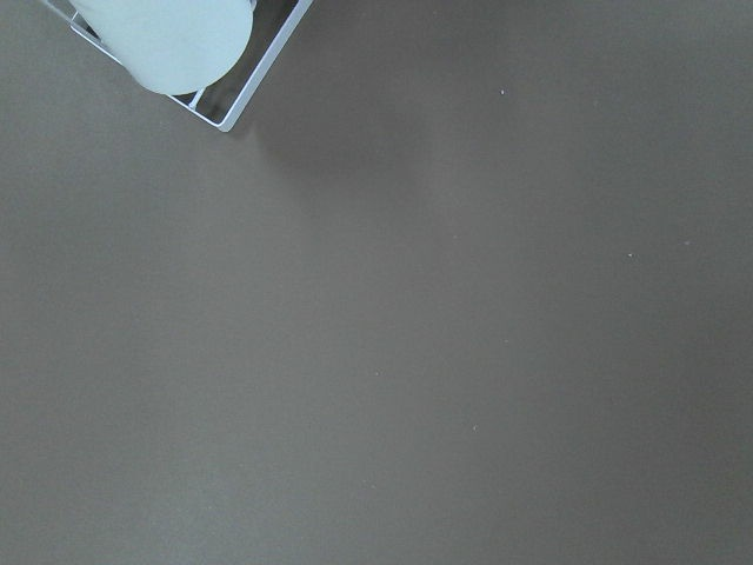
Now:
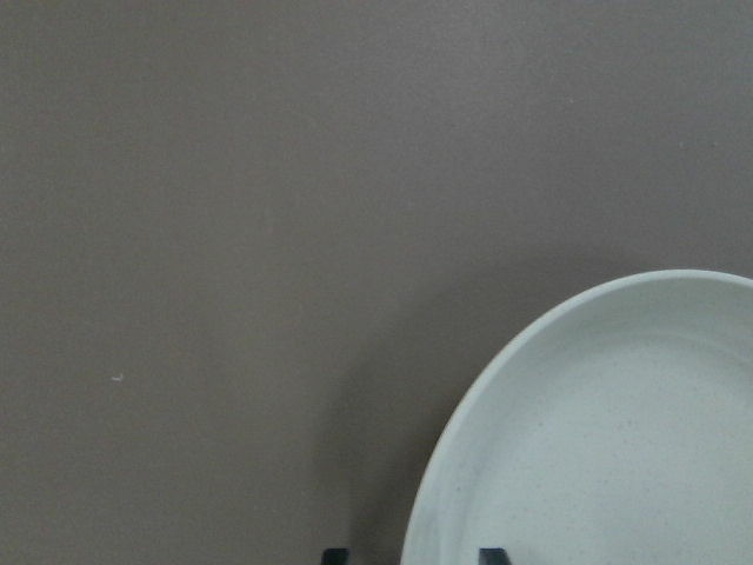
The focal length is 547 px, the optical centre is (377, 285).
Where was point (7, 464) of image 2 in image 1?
[640, 277]
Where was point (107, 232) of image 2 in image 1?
[681, 173]
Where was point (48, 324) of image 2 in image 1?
[655, 216]
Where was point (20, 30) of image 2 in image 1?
[637, 73]
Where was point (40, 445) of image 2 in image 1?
[653, 270]
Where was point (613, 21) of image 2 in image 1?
out of view
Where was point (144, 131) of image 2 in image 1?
[697, 121]
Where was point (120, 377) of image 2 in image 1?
[688, 241]
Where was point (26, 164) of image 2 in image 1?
[643, 141]
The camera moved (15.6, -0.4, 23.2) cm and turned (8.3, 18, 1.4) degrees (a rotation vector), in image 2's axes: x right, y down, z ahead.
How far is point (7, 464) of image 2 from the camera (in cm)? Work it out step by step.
Same point in image 1: (640, 277)
Lens distortion: small
Corrected for the turn = (640, 277) rotated by (-8.3, -18, -1.4) degrees = (452, 350)
Shift in x = 452 - 7 = 445 px
Pixels from centre = 452 - 377 = 75 px
Depth = (focal length · move right - pixels from centre · move ahead) / shift = (547 · 15.6 - 75 · 23.2) / 445 = (8533.2 - 1740) / 445 = 6793.2 / 445 = 15.3 cm
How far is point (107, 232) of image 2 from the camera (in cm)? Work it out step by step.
Same point in image 1: (681, 173)
Lens distortion: small
Corrected for the turn = (681, 173) rotated by (-8.3, -18, -1.4) degrees = (479, 257)
Shift in x = 479 - 107 = 372 px
Pixels from centre = 479 - 377 = 102 px
Depth = (focal length · move right - pixels from centre · move ahead) / shift = (547 · 15.6 - 102 · 23.2) / 372 = (8533.2 - 2366.4) / 372 = 6166.8 / 372 = 16.6 cm
